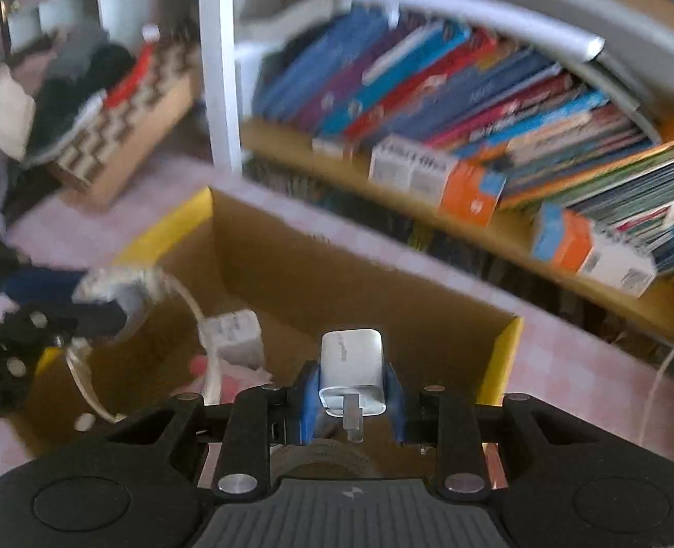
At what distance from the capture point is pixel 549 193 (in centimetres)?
36.8

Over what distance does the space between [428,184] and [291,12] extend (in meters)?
0.247

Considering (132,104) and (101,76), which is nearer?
(132,104)

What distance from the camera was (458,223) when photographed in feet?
1.283

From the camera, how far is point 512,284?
0.486 m

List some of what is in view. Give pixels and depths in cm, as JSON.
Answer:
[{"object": "white block", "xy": [232, 334], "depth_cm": 26.3}, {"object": "white charger plug", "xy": [351, 367], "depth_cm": 13.7}, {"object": "watch", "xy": [121, 287], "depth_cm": 15.8}]

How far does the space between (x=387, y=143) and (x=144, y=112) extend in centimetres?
31.3

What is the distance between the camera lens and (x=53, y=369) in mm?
189

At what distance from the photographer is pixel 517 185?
1.273 feet

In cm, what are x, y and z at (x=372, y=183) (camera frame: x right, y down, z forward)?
(4.0, -10.2, 42.6)

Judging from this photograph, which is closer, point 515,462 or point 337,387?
point 515,462

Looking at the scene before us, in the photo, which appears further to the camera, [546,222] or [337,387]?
[546,222]

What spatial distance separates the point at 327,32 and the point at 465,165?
0.229 meters

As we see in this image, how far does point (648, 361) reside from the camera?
40.9 cm

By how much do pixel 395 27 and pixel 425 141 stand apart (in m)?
0.139

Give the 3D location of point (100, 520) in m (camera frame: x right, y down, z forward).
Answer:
(-0.035, 0.036, 0.040)

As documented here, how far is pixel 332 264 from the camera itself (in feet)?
0.824

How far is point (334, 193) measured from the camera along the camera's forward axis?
0.526 metres
